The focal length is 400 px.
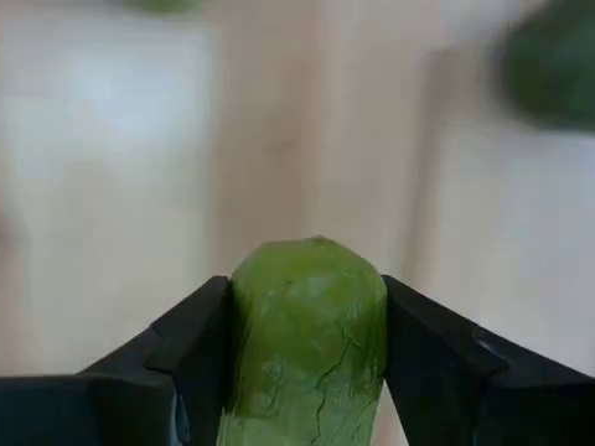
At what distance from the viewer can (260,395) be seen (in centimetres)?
8.5

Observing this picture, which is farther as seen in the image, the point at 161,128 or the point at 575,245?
the point at 575,245

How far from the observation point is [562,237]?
200 mm

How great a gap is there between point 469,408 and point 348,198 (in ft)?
0.411

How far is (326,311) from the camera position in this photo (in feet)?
0.281

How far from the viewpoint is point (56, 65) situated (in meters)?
0.154

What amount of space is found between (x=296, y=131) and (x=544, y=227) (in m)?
0.126

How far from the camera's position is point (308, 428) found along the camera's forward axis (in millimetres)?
88

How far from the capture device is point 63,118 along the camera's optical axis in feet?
0.525

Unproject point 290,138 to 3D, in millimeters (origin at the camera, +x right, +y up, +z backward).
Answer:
(-3, 36, -173)

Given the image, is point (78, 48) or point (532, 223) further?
point (532, 223)

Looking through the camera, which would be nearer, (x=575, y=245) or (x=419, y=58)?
(x=419, y=58)

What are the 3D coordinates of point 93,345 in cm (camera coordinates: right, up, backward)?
(-10.2, -6.1, -19.1)

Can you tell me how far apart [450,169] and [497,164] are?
0.021 metres

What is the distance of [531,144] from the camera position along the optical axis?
0.185 metres

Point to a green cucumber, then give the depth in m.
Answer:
[308,335], 0.085 m

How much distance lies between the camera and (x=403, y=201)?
18.6cm
